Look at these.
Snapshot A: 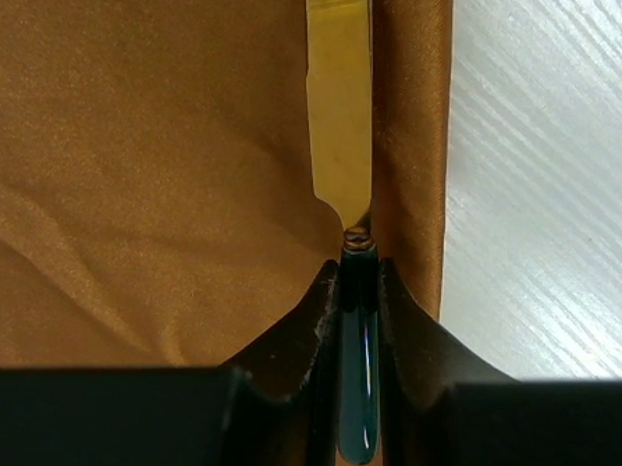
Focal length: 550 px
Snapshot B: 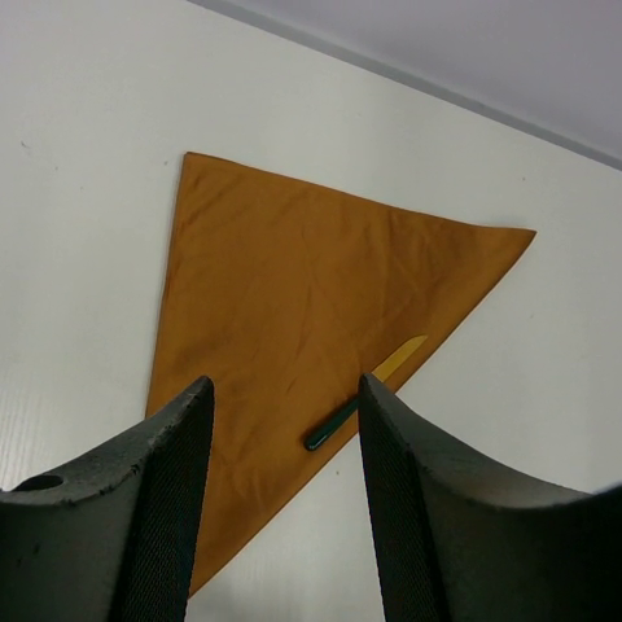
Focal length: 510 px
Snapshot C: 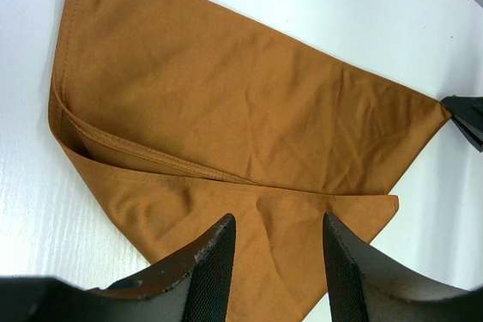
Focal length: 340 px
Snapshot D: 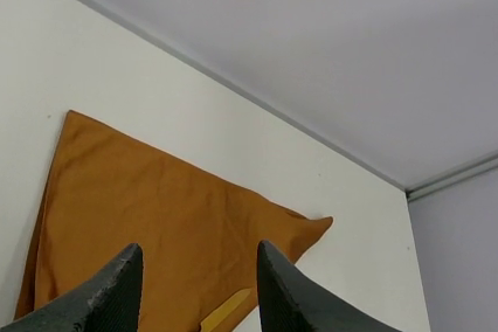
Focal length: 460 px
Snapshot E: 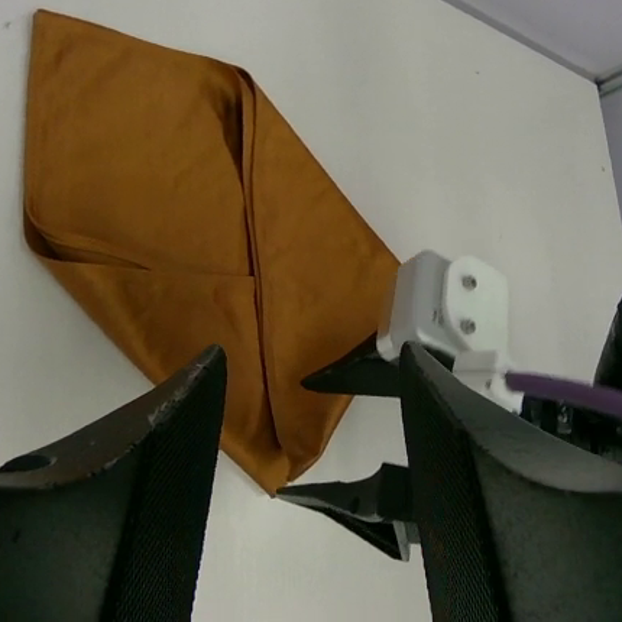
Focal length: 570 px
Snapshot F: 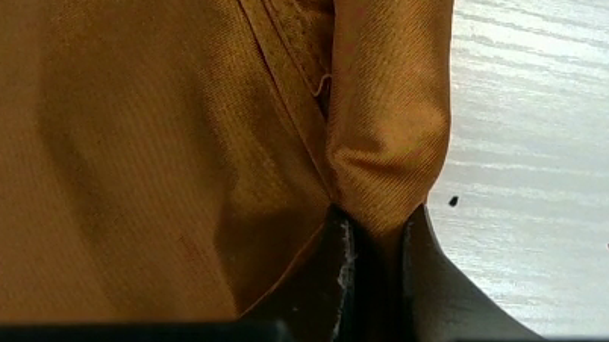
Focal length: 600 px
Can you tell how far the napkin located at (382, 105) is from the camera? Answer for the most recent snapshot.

Depth: 5.2in.

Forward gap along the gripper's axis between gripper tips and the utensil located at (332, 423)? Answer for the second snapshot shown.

Roughly 6.4in.

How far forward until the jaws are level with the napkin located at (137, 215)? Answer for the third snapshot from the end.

9.9in from the fingertips.

